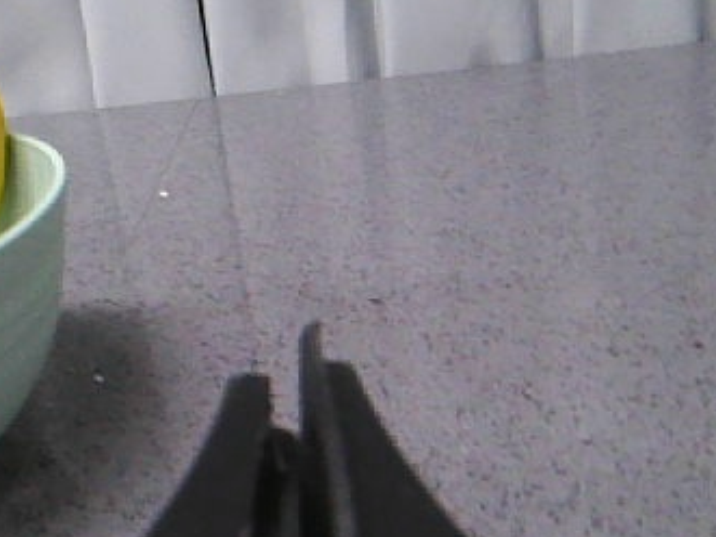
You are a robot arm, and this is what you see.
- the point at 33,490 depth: 13.8 inches
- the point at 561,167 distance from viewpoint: 22.4 inches
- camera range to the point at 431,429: 14.3 inches
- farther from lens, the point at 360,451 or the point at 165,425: the point at 165,425
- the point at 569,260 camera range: 18.4 inches
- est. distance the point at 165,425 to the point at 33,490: 2.0 inches
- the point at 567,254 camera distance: 18.6 inches
